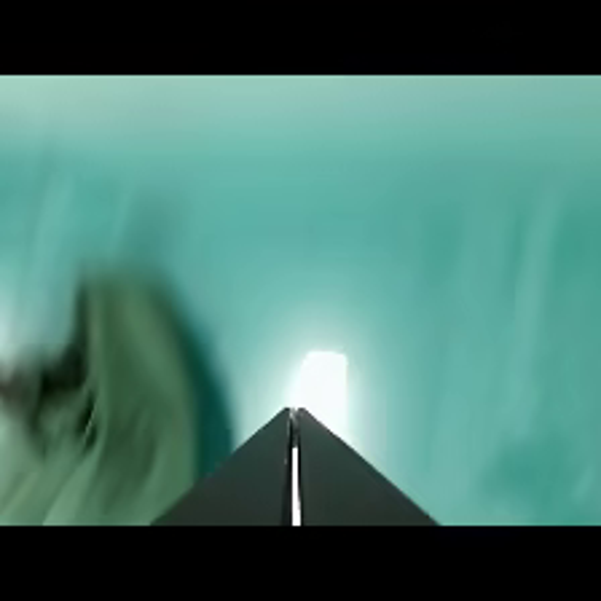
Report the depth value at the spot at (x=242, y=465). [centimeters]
12.8 cm
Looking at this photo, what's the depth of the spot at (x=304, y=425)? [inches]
6.1 in
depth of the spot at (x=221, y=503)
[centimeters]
11.1 cm
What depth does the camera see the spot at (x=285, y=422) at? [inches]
6.2 in
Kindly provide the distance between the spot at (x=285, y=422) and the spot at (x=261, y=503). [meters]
0.046 m
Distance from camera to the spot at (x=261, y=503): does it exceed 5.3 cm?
yes
